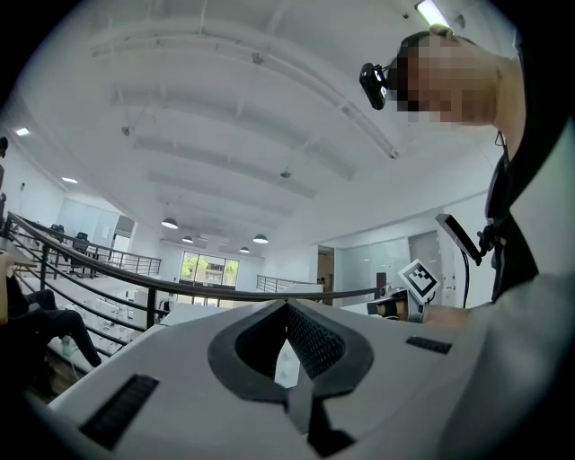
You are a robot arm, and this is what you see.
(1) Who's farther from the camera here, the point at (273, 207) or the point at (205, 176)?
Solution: the point at (273, 207)
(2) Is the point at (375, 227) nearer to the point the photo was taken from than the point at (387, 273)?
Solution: yes
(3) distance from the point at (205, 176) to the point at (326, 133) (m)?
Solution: 3.5 m
